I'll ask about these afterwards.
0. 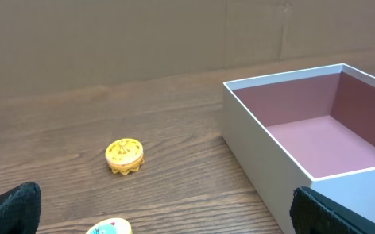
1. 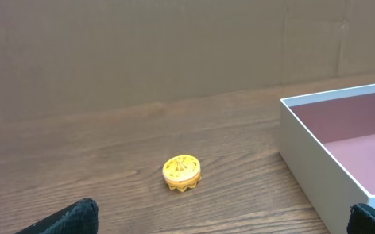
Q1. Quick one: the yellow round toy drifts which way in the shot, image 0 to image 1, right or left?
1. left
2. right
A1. 2

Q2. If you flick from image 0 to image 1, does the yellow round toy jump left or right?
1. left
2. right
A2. 2

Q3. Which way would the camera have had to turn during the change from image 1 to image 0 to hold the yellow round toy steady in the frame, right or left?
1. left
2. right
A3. 1

